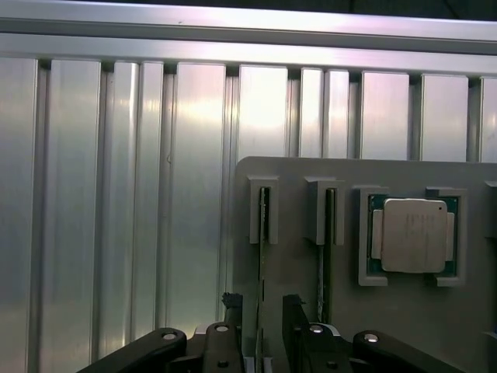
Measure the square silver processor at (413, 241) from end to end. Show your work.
Physical size ≈ 4.3 cm
Edge pixels: (412, 273), (416, 199)
Size in the image = √((416 - 412)² + (273 - 199)²) = 74 px
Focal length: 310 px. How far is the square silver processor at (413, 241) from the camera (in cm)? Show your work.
Depth = focal length × physical size / size in the image = 310 × 4.3 / 74 = 18.0 cm
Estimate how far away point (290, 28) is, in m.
0.20
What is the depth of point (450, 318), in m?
0.19
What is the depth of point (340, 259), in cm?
18.6
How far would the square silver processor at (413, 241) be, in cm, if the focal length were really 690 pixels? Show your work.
Depth = focal length × physical size / size in the image = 690 × 4.3 / 74 = 40.1 cm
